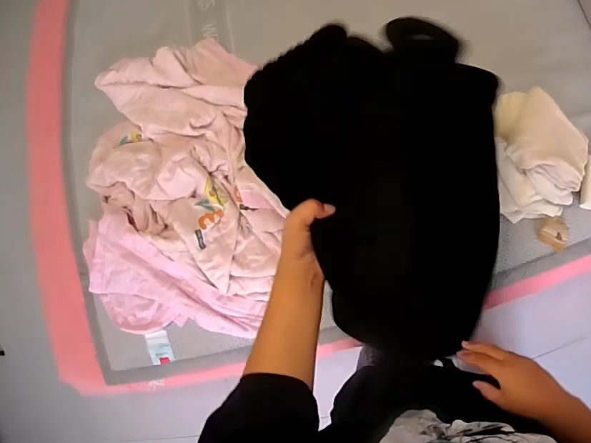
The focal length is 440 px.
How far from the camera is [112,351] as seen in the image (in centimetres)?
110.2

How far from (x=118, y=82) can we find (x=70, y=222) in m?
0.406

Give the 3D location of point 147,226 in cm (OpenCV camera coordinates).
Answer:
(-36.7, 1.8, 103.8)

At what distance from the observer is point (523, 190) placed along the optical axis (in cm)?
80.1

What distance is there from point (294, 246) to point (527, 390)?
318 mm

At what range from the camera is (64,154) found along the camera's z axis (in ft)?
3.853

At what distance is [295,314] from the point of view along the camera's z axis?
1.514 ft

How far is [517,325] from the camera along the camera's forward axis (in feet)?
4.377

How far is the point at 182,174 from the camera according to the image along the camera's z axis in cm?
98.9

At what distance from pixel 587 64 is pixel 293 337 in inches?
38.72

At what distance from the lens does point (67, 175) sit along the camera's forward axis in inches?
45.86

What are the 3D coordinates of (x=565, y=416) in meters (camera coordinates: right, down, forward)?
(0.290, 0.233, 0.394)

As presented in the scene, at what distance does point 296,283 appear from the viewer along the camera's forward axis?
0.466 meters

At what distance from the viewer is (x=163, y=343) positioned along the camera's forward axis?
106.4cm

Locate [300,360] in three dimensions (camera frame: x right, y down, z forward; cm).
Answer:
(0.0, 14.8, 45.4)
